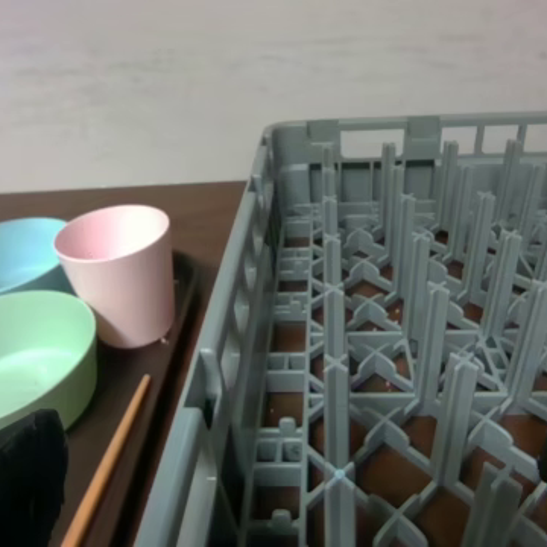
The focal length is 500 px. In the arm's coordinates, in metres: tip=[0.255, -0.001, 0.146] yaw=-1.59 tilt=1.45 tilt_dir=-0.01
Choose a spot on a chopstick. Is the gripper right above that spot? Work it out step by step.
Chopstick: at (101, 477)
Going straight down, the gripper lands: below the picture
Error right in the picture ≈ -0.117 m
Error up in the picture ≈ 0.101 m
Picture right, in the arm's axes = (cos(yaw), sin(yaw)) = (cos(-1.59), sin(-1.59)) = (-0.019, -1.000)
Picture up, in the arm's axes = (-sin(yaw), cos(yaw)) = (1.000, -0.019)
Move = error right · picture right + error up · picture up = -0.117 · (-0.019, -1.000) + 0.101 · (1.000, -0.019) = (0.103, 0.115) m
Goal = tip + move = (0.255, -0.001) + (0.103, 0.115) = (0.358, 0.114) m
Distance to move = √(0.103² + 0.115²) = 0.154 m
Lined up (within 0.02 m)? 0.154 ≥ 0.02, so no
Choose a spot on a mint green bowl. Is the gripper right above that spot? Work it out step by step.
Mint green bowl: at (0, 363)
Going straight down, the gripper lands: below the picture
Error right in the picture ≈ -0.217 m
Error up in the picture ≈ 0.188 m
Picture right, in the arm's axes = (cos(yaw), sin(yaw)) = (cos(-1.59), sin(-1.59)) = (-0.019, -1.000)
Picture up, in the arm's axes = (-sin(yaw), cos(yaw)) = (1.000, -0.019)
Move = error right · picture right + error up · picture up = -0.217 · (-0.019, -1.000) + 0.188 · (1.000, -0.019) = (0.192, 0.213) m
Goal = tip + move = (0.255, -0.001) + (0.192, 0.213) = (0.447, 0.212) m
Distance to move = √(0.192² + 0.213²) = 0.287 m
Lined up (within 0.02 m)? 0.287 ≥ 0.02, so no
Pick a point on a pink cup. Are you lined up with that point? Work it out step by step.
Pink cup: at (114, 240)
Going straight down, the gripper lands: below the picture
Error right in the picture ≈ -0.144 m
Error up in the picture ≈ 0.254 m
Picture right, in the arm's axes = (cos(yaw), sin(yaw)) = (cos(-1.59), sin(-1.59)) = (-0.019, -1.000)
Picture up, in the arm's axes = (-sin(yaw), cos(yaw)) = (1.000, -0.019)
Move = error right · picture right + error up · picture up = -0.144 · (-0.019, -1.000) + 0.254 · (1.000, -0.019) = (0.257, 0.139) m
Goal = tip + move = (0.255, -0.001) + (0.257, 0.139) = (0.512, 0.138) m
Distance to move = √(0.257² + 0.139²) = 0.292 m
Lined up (within 0.02 m)? 0.292 ≥ 0.02, so no
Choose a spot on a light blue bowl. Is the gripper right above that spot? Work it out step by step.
Light blue bowl: at (0, 260)
Going straight down, the gripper lands: below the picture
Error right in the picture ≈ -0.272 m
Error up in the picture ≈ 0.303 m
Picture right, in the arm's axes = (cos(yaw), sin(yaw)) = (cos(-1.59), sin(-1.59)) = (-0.019, -1.000)
Picture up, in the arm's axes = (-sin(yaw), cos(yaw)) = (1.000, -0.019)
Move = error right · picture right + error up · picture up = -0.272 · (-0.019, -1.000) + 0.303 · (1.000, -0.019) = (0.308, 0.266) m
Goal = tip + move = (0.255, -0.001) + (0.308, 0.266) = (0.563, 0.265) m
Distance to move = √(0.308² + 0.266²) = 0.407 m
Lined up (within 0.02 m)? 0.407 ≥ 0.02, so no
